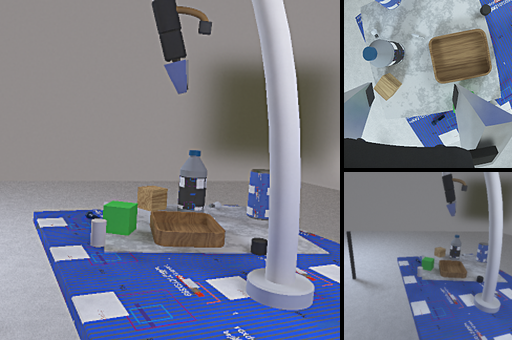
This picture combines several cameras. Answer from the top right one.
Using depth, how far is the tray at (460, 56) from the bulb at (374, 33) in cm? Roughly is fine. 28 cm
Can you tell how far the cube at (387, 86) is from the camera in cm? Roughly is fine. 38 cm
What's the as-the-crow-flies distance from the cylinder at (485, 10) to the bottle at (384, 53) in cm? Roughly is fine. 30 cm
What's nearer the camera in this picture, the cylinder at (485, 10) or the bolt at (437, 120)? the cylinder
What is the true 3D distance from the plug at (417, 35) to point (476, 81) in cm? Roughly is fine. 23 cm
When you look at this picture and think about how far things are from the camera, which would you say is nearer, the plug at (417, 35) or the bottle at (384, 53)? the bottle
